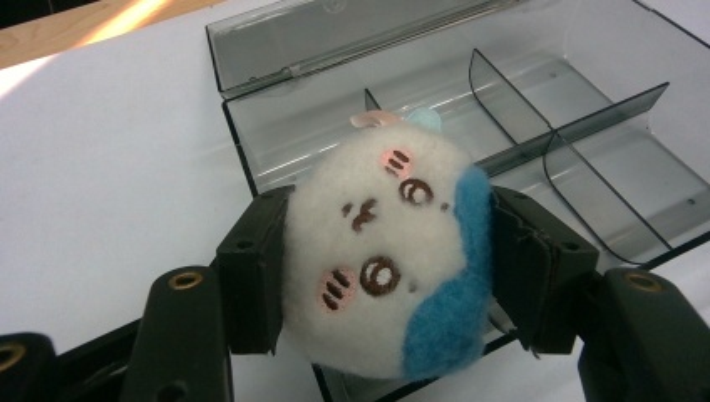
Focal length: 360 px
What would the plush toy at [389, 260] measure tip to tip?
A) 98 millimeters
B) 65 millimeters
B
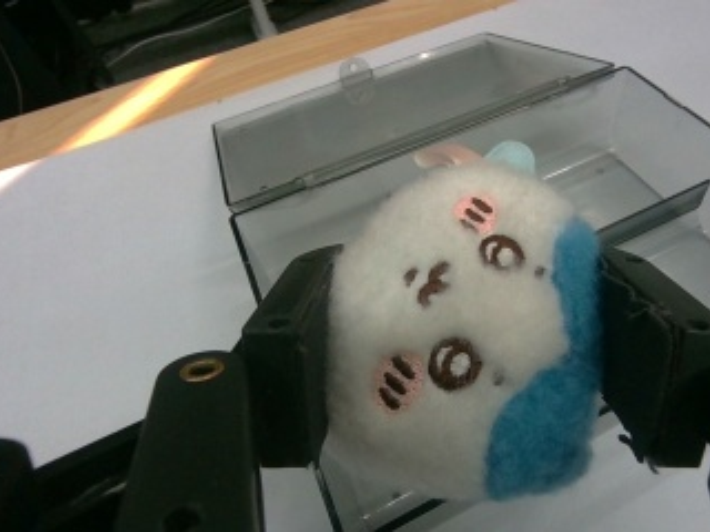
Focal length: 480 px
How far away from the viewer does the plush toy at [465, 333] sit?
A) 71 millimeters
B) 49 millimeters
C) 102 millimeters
A
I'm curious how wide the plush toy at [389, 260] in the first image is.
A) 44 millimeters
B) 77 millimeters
A
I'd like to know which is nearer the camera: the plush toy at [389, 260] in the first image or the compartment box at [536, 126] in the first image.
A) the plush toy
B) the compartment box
A
